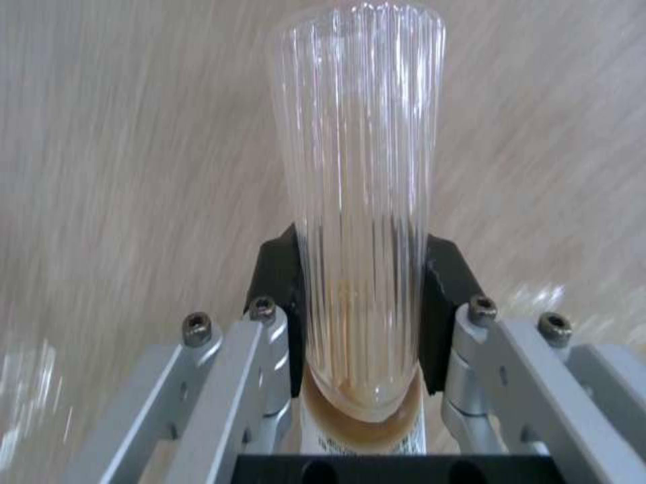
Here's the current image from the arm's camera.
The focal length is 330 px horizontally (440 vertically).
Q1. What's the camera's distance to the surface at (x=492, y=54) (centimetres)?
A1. 19.4 centimetres

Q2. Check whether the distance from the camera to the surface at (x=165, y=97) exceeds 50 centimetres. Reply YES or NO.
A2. NO

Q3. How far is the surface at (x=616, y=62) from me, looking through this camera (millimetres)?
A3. 214 millimetres

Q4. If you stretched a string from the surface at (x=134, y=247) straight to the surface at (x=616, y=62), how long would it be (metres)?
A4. 0.324 metres

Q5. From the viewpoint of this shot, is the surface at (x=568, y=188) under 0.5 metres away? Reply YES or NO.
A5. YES

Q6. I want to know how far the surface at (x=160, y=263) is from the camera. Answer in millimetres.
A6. 204 millimetres

